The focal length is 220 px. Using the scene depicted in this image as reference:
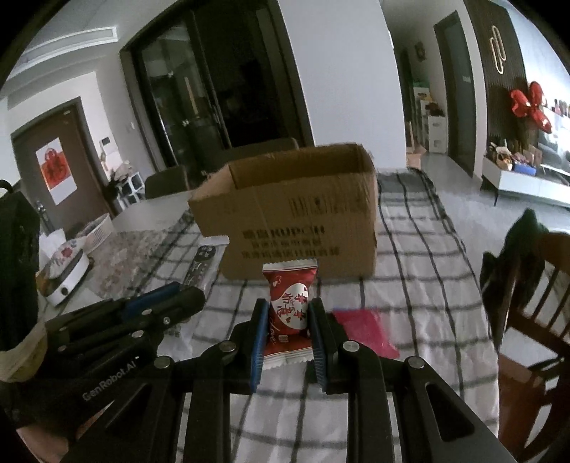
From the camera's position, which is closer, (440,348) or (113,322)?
(113,322)

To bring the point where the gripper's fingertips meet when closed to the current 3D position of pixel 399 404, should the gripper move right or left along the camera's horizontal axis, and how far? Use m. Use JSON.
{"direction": "right", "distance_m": 0.036}

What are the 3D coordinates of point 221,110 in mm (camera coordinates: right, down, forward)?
(-517, -1048, 1415)

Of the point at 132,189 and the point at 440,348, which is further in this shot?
the point at 132,189

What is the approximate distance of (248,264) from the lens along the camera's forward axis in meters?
0.310

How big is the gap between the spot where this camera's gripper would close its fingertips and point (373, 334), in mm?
122

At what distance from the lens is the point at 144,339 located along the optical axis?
71 millimetres

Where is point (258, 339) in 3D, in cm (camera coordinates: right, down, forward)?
(-1.2, 3.7, 8.1)

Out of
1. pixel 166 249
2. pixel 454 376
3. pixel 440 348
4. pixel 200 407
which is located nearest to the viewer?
pixel 200 407

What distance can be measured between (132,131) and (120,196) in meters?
0.710

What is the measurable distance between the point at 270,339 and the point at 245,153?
2.559 feet

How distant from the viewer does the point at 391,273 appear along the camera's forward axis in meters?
0.282

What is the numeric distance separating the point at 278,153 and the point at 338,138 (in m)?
1.083

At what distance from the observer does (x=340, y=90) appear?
102.9 centimetres

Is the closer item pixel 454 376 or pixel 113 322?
pixel 113 322

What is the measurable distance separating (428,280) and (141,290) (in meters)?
0.515

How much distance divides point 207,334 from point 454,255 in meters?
0.381

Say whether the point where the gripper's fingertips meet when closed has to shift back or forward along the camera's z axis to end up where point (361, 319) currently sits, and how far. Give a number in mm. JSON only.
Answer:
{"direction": "forward", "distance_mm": 87}

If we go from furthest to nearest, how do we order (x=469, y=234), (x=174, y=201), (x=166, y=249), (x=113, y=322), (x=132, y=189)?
(x=132, y=189) → (x=469, y=234) → (x=174, y=201) → (x=166, y=249) → (x=113, y=322)

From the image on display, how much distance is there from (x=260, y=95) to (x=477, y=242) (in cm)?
189.8

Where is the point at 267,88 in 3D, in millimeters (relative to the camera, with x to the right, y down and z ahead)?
(-153, -1126, 1276)

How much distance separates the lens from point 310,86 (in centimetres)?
105.3

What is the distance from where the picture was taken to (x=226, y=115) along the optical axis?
1.443 metres

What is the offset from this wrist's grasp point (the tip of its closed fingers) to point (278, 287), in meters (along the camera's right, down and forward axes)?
(-0.006, -0.013, -0.010)

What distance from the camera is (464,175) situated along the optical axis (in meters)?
1.916

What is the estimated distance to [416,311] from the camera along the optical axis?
0.224 meters

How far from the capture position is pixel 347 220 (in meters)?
0.233
